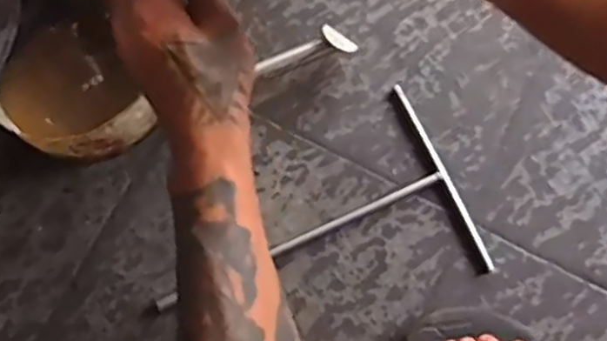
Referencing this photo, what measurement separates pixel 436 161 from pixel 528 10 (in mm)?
336

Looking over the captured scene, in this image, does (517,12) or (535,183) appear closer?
(517,12)

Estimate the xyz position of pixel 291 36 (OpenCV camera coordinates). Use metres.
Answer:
(-0.013, -0.139, 0.676)

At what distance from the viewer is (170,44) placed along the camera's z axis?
335mm

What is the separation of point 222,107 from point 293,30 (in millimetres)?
352

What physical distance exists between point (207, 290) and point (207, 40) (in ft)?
0.416

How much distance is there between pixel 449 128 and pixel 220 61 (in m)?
0.361

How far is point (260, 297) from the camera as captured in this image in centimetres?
33.8

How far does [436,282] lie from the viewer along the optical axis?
628mm

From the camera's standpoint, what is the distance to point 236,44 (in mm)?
349

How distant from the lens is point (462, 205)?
2.081ft

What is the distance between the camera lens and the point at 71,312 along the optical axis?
0.615 meters

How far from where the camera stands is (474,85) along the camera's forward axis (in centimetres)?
66.7

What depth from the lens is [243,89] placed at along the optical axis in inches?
13.79

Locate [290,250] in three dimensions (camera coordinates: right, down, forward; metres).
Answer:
(-0.012, 0.073, 0.628)

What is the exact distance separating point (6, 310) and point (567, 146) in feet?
1.811

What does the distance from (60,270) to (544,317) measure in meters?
0.447

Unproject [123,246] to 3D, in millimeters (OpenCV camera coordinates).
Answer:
(-170, 70, 626)

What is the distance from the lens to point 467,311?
0.609m

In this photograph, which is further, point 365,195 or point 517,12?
point 365,195
